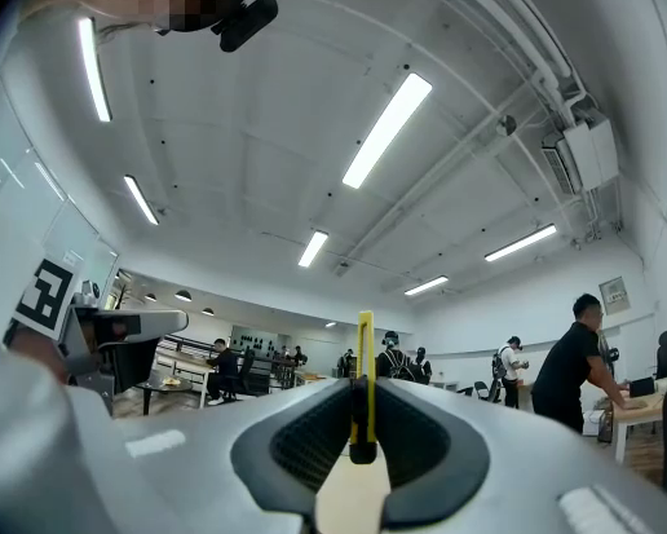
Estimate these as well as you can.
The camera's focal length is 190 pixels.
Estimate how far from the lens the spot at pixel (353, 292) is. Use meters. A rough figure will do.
5.5 metres.
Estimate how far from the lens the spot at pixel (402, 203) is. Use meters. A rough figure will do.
2.9 metres.
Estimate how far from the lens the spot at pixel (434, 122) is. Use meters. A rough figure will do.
1.8 metres.
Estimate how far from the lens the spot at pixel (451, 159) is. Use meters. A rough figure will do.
2.1 metres.
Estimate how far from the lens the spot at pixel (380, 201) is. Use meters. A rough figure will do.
3.2 metres.
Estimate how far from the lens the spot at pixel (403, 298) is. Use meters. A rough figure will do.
6.0 metres.
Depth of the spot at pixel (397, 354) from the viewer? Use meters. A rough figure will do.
2.1 metres.
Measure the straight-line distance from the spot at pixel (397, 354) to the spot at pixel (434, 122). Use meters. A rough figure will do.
2.8 metres.
